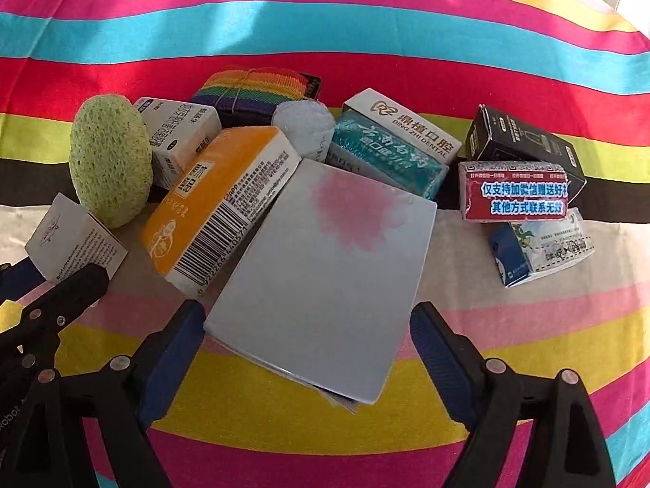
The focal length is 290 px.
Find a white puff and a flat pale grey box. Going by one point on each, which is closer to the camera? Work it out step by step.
White puff: pixel (302, 126), depth ≈ 12.6 cm
Flat pale grey box: pixel (331, 274), depth ≈ 10.1 cm
Depths: 10.1 < 12.6
Answer: flat pale grey box
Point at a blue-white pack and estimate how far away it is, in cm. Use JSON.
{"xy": [541, 248], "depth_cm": 11.3}
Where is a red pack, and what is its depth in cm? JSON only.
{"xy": [514, 191], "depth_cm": 10.9}
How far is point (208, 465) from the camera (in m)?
0.09
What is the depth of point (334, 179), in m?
0.12
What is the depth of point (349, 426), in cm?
10.2
